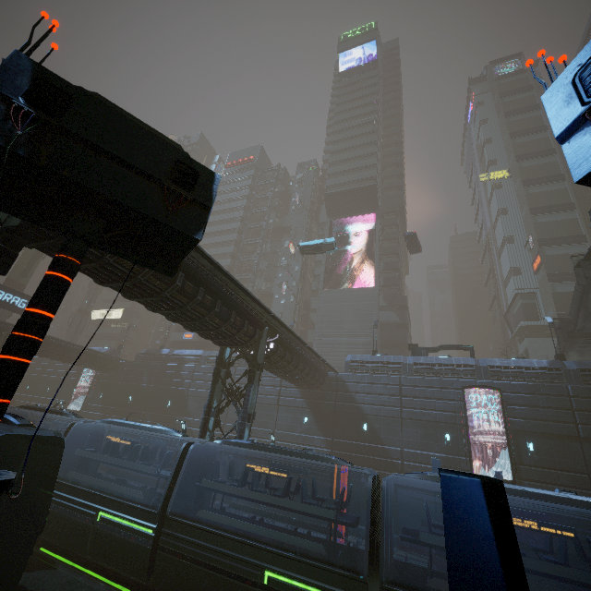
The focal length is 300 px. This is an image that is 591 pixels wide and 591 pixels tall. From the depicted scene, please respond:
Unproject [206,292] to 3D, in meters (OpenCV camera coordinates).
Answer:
(-4.24, -0.15, 14.07)

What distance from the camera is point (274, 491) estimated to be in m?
12.5

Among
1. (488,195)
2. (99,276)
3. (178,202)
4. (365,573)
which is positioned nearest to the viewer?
(178,202)

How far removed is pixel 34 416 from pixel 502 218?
80.5 metres

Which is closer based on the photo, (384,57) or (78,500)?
(78,500)

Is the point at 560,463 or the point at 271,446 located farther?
the point at 560,463

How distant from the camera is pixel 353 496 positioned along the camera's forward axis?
970 inches

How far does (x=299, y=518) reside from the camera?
907 inches

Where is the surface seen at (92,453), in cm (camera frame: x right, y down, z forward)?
(-1020, 797, 1488)

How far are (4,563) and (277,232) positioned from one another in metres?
57.3

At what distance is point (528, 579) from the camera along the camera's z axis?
1728 centimetres

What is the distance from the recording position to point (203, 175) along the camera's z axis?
450cm

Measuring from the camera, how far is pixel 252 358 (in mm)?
18219

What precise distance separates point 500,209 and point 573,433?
140 feet

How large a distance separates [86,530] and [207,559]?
650 centimetres

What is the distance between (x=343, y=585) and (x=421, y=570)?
3.33 m

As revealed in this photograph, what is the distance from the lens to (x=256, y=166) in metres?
68.2

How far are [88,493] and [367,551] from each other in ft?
41.9

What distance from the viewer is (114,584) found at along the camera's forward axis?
1238cm

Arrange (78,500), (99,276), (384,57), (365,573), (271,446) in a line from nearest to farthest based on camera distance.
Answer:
(365,573) < (99,276) < (271,446) < (78,500) < (384,57)

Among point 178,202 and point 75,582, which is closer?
point 178,202

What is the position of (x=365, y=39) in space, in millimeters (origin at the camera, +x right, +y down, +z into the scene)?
(15454, -56801, 65500)

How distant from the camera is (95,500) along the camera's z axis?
13.4 metres
